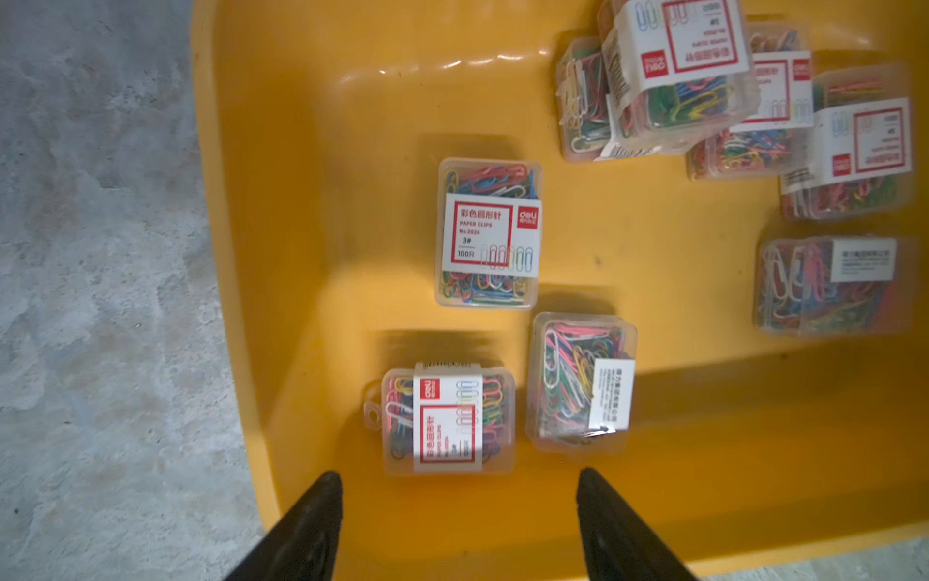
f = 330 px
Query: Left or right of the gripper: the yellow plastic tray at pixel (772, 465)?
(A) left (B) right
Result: B
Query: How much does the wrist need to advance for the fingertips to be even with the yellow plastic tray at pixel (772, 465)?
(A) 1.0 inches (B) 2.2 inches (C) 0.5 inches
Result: B
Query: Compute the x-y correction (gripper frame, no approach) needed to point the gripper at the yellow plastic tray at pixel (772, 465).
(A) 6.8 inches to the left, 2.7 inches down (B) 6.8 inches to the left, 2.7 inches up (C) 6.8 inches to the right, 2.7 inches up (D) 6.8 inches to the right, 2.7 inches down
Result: D
